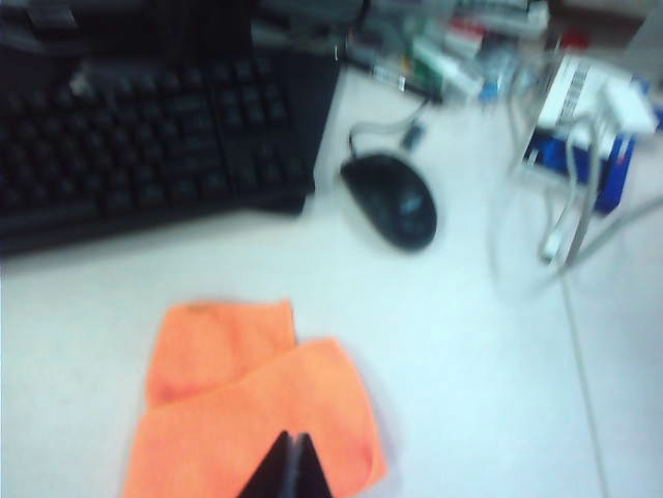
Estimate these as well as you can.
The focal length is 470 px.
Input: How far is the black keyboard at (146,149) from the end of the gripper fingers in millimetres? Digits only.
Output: 342
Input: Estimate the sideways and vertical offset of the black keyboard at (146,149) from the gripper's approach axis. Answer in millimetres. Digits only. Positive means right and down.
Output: [-150, 34]
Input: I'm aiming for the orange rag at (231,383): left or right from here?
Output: left
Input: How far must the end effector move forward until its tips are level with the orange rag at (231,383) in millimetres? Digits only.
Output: 172
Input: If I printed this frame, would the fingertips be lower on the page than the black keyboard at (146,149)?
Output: yes
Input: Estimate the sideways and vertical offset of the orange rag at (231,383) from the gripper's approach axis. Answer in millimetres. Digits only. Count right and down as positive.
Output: [-67, 156]
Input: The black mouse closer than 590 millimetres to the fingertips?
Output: yes
